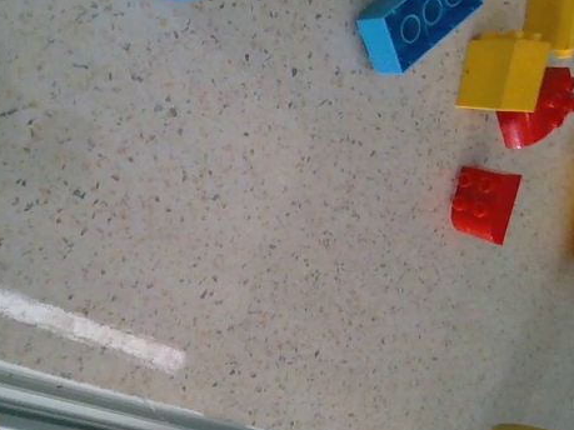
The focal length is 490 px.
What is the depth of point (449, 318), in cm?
37.8
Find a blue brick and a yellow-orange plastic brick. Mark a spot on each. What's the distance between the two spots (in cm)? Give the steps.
Blue brick: pixel (427, 5), depth ≈ 24.8 cm
Yellow-orange plastic brick: pixel (504, 63), depth ≈ 27.0 cm
Offset across the image ≈ 5.6 cm
Depth offset = 27.0 - 24.8 = 2.2 cm
Distance = √(offset across the image² + depth offset²) = √(5.6² + 2.2²) = 6.0 cm
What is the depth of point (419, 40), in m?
0.252
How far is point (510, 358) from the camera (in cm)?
44.3
